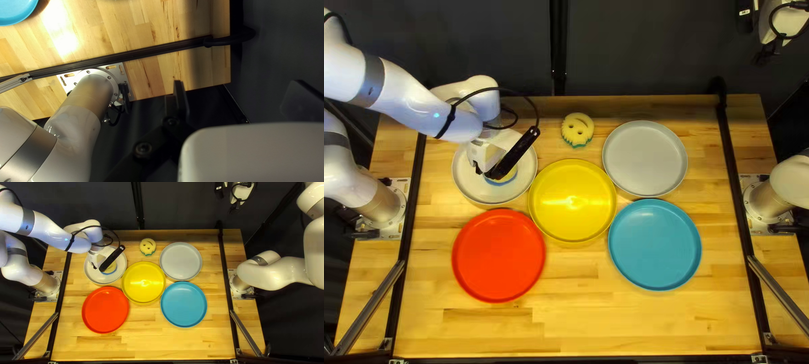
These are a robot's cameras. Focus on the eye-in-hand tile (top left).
**Question:** Tell me how far into the scene the blue plate at 15,10 sits, measured from the camera. Reply in plain English.
**Answer:** The blue plate at 15,10 sits about 40.3 centimeters away.

**Question:** Estimate depth: pixel 159,60. Reply in plain English.
**Answer:** Approximately 47.6 centimeters.

**Question:** What's the distance from my viewpoint to pixel 54,132? Reply in plain English.
**Answer:** Around 27.4 centimeters.

**Question:** please estimate depth for pixel 201,10
Reply in plain English.
**Answer:** About 41.7 centimeters.

**Question:** How do pixel 117,86 and pixel 299,61 compare, which is closer to the camera? Reply in plain English.
**Answer:** Pixel 299,61 sits closer.

**Question:** What is the distance between the camera and pixel 252,141? Reply in plain English.
**Answer:** Looks like 7.1 centimeters.

